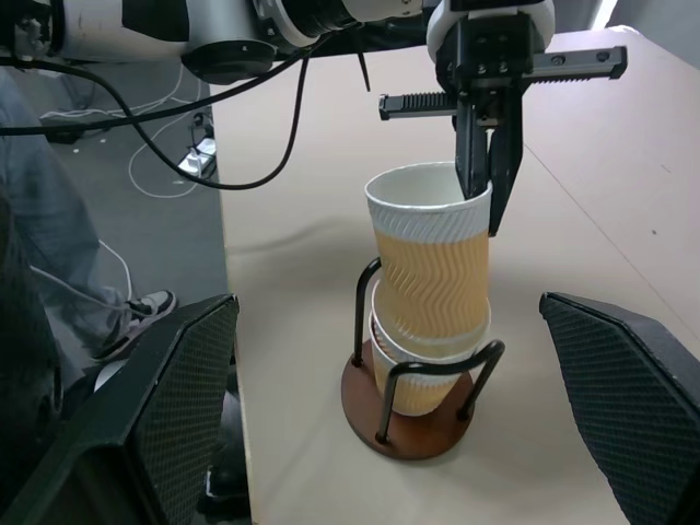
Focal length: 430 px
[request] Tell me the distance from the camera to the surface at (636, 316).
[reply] 7.9 cm
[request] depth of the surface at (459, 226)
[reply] 19.5 cm
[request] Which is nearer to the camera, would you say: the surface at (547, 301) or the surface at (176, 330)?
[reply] the surface at (176, 330)
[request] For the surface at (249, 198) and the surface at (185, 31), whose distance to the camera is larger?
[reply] the surface at (249, 198)
